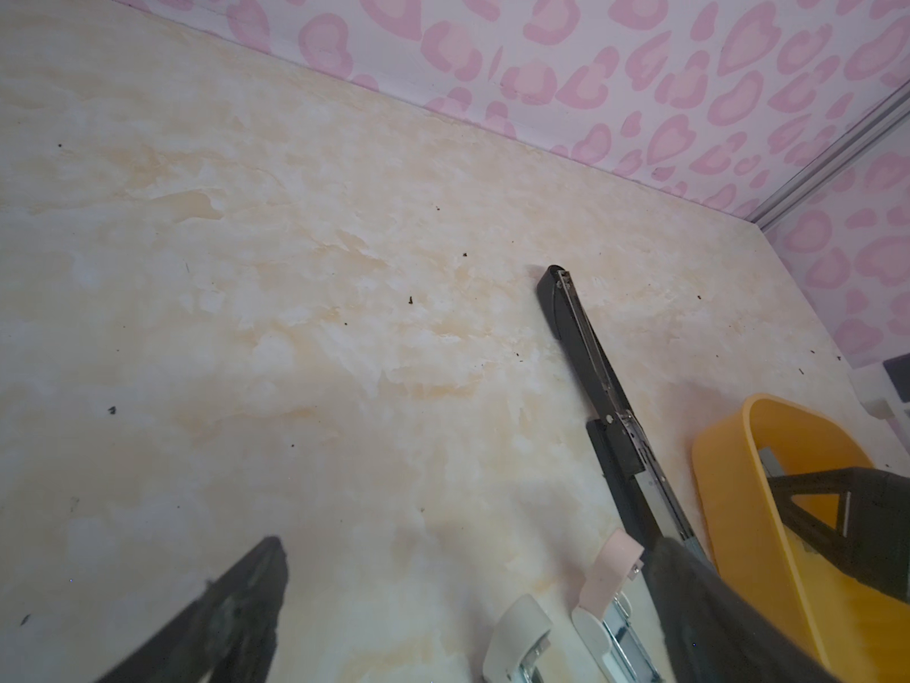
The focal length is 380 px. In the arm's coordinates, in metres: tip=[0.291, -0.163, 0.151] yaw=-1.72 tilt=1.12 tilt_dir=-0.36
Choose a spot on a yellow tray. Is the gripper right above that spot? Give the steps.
Yellow tray: at (875, 638)
Where the gripper would land: (355, 598)
Error right in the image ≈ 0.413 m
Error up in the image ≈ -0.024 m
Image right, in the arm's axes = (cos(yaw), sin(yaw)) = (cos(-1.72), sin(-1.72)) = (-0.149, -0.989)
Image up, in the arm's axes = (-sin(yaw), cos(yaw)) = (0.989, -0.149)
Move = error right × image right + error up × image up = 0.413 × (-0.149, -0.989) + (-0.024) × (0.989, -0.149) = (-0.085, -0.405) m
Goal = tip + move = (0.291, -0.163) + (-0.085, -0.405) = (0.206, -0.568) m
Distance to move = √((-0.085)² + (-0.405)²) = 0.414 m
Lined up (within 0.02 m)? 0.414 ≥ 0.02, so no
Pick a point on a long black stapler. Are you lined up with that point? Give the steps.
Long black stapler: at (652, 515)
Where the gripper would land: (355, 598)
Error right in the image ≈ 0.199 m
Error up in the image ≈ 0.047 m
Image right, in the arm's axes = (cos(yaw), sin(yaw)) = (cos(-1.72), sin(-1.72)) = (-0.149, -0.989)
Image up, in the arm's axes = (-sin(yaw), cos(yaw)) = (0.989, -0.149)
Move = error right × image right + error up × image up = 0.199 × (-0.149, -0.989) + 0.047 × (0.989, -0.149) = (0.017, -0.204) m
Goal = tip + move = (0.291, -0.163) + (0.017, -0.204) = (0.308, -0.367) m
Distance to move = √(0.017² + (-0.204)²) = 0.205 m
Lined up (within 0.02 m)? 0.205 ≥ 0.02, so no
